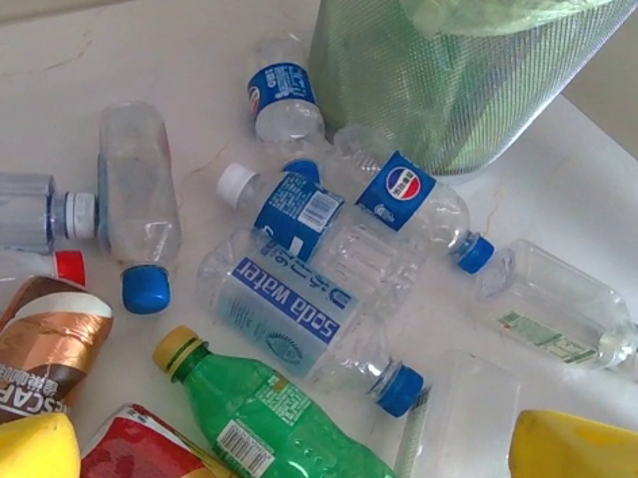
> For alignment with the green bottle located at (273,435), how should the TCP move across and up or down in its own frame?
Left: 0.8 centimeters, then down: 14.4 centimeters.
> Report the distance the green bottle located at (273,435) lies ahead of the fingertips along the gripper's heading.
14.2 centimeters.
